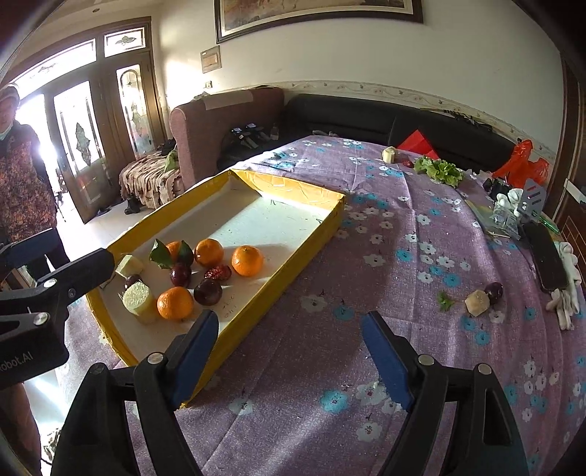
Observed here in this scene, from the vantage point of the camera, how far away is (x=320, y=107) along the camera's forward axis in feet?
4.365

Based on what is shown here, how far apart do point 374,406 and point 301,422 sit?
58 mm

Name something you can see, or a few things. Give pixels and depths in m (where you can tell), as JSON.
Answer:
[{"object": "small pale cup", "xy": [389, 154], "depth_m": 0.486}, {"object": "pale chunk", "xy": [476, 302], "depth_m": 0.180}, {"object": "phone", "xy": [546, 256]}, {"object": "loose plum", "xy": [493, 292]}, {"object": "yellow-rimmed white tray", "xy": [311, 234], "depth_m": 0.231}, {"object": "red bag", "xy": [522, 165]}]

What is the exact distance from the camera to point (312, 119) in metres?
1.386

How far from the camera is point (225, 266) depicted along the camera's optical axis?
0.235 m

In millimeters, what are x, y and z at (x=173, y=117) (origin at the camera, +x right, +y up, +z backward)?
(-696, 808, -1029)

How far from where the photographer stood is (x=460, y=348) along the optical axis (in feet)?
0.522

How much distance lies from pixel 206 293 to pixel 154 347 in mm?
81

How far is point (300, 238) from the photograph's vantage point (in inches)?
11.42

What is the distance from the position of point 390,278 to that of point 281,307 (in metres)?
0.127

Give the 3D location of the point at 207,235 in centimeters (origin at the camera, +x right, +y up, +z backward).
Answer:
(-11.6, 2.5, -30.5)

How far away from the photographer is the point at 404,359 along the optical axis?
71mm

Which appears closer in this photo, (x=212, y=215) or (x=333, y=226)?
(x=333, y=226)

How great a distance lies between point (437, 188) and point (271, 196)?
1.174 feet

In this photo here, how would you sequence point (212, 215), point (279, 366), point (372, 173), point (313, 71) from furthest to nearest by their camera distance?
point (313, 71), point (372, 173), point (212, 215), point (279, 366)

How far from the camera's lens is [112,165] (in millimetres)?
2059

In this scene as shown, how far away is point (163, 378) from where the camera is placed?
2.41 inches

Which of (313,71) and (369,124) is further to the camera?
(313,71)
